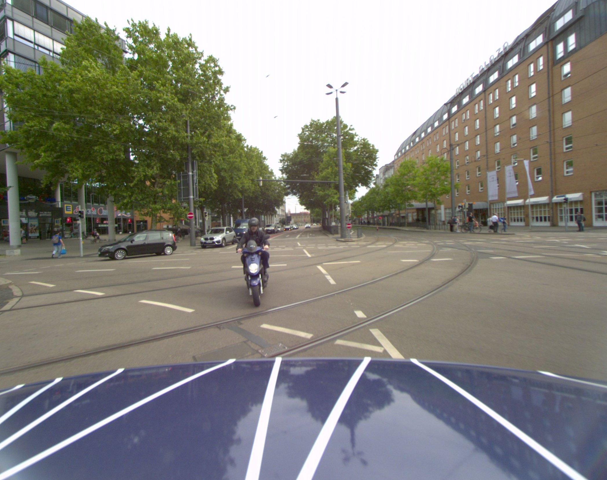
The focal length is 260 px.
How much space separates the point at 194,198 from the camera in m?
22.5

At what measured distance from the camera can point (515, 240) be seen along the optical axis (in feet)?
62.8

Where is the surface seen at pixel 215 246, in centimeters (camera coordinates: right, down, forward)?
(-809, 57, 2301)

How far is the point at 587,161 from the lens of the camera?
30.7m

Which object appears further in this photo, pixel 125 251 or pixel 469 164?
pixel 469 164

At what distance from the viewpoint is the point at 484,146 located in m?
46.9

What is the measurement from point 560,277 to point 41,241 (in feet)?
156

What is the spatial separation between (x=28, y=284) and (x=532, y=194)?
4231cm

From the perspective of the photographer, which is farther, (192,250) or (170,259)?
(192,250)

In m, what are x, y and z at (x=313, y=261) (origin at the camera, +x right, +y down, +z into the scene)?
(0.35, 0.92, 11.91)

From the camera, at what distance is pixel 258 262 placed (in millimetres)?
5288

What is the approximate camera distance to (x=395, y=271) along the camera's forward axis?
29.6 feet

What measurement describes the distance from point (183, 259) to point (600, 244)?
2247cm

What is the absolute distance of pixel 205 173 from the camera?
27.2m

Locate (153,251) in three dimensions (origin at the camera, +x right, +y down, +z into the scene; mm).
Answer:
(-8931, 674, 14730)

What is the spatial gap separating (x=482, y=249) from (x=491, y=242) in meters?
4.41

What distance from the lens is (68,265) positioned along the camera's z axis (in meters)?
12.7

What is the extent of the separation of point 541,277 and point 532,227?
3638 cm

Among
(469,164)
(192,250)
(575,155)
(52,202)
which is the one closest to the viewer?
(192,250)

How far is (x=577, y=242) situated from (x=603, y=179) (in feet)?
64.6

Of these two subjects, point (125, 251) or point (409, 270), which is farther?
point (125, 251)

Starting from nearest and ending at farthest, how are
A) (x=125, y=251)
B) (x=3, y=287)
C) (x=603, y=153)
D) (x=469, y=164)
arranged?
1. (x=3, y=287)
2. (x=125, y=251)
3. (x=603, y=153)
4. (x=469, y=164)

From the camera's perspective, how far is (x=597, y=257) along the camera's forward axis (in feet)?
36.5
